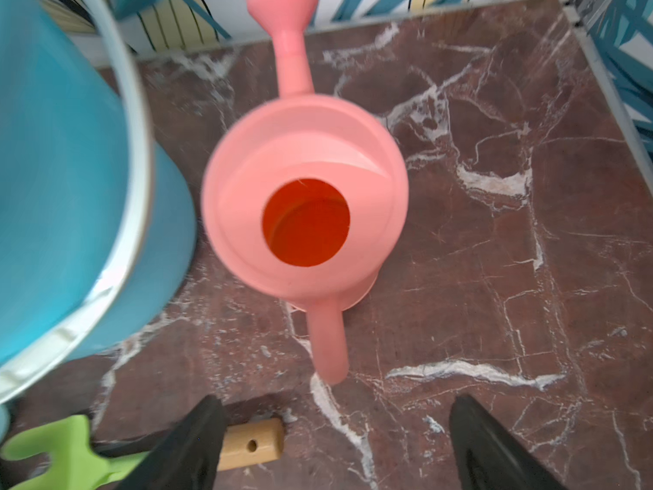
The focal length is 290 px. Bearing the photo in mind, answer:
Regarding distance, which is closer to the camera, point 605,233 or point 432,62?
point 605,233

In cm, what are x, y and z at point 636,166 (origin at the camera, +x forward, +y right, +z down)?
(25.0, 27.7, -6.5)

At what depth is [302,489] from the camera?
8.08 inches

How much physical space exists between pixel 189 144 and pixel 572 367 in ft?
1.212

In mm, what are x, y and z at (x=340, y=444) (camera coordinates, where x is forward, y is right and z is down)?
(211, 10, 135)

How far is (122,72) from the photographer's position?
0.128 m

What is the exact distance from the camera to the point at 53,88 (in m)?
0.116

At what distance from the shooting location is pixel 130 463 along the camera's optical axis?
20.6 centimetres

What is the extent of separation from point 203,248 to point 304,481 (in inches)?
7.28

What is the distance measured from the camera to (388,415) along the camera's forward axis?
0.213m

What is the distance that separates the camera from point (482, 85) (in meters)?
0.281

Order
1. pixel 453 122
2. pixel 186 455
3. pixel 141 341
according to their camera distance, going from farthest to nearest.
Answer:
pixel 453 122 → pixel 141 341 → pixel 186 455

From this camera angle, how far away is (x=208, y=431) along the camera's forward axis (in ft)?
0.283

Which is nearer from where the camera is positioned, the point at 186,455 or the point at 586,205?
the point at 186,455

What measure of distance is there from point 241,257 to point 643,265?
1.021 ft

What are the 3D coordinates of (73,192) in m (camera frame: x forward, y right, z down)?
(0.127, -0.108, -0.021)

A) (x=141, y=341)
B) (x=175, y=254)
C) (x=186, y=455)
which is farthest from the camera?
(x=141, y=341)

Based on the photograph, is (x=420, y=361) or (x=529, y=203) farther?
(x=529, y=203)

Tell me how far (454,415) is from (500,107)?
280mm

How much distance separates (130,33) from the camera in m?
0.324

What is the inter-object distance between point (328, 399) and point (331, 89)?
263 millimetres

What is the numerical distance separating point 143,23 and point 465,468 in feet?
1.431

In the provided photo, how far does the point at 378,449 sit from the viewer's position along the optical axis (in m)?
0.208
